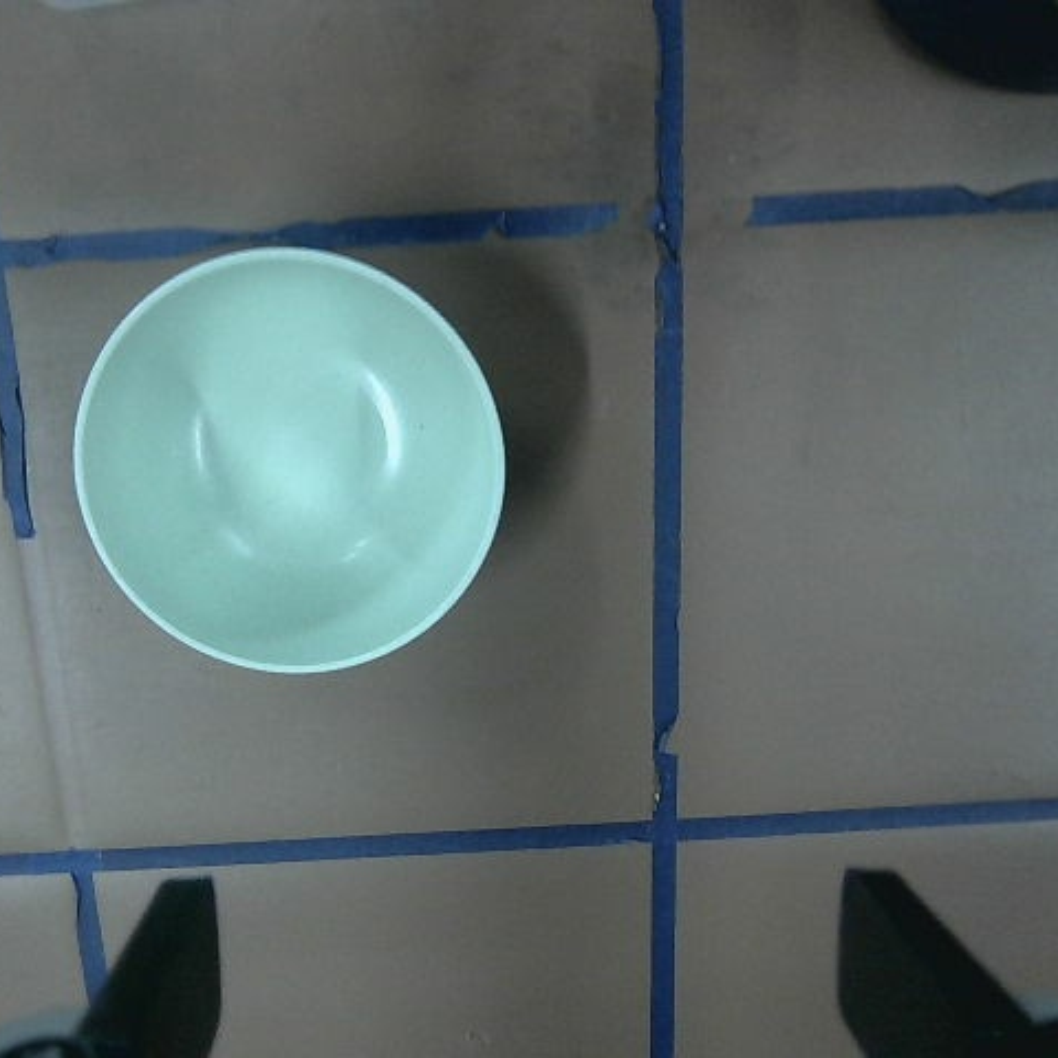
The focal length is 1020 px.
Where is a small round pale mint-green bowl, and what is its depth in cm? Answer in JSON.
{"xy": [289, 430], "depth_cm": 36.5}
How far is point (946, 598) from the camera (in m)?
0.387
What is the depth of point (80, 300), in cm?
35.8
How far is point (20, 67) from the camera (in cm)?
33.7
